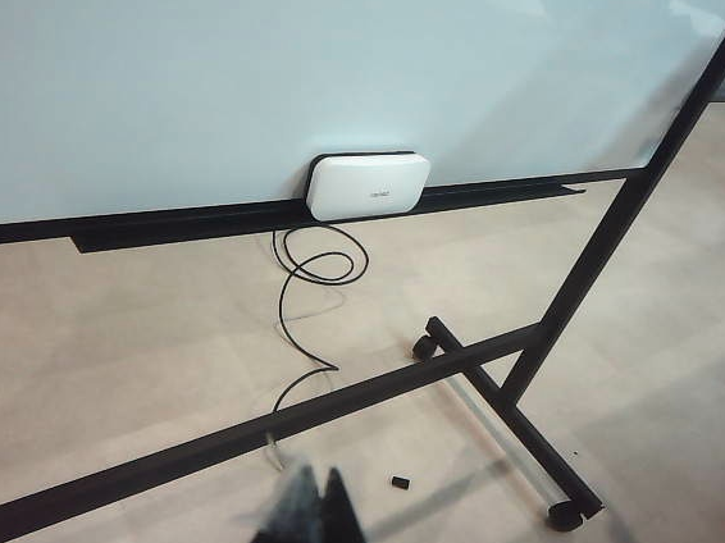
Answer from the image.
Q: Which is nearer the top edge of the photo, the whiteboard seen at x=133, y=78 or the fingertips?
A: the whiteboard seen at x=133, y=78
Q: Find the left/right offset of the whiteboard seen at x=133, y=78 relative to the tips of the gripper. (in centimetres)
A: 15.8 cm left
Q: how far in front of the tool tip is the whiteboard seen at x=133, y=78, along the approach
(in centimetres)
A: 34.3 cm
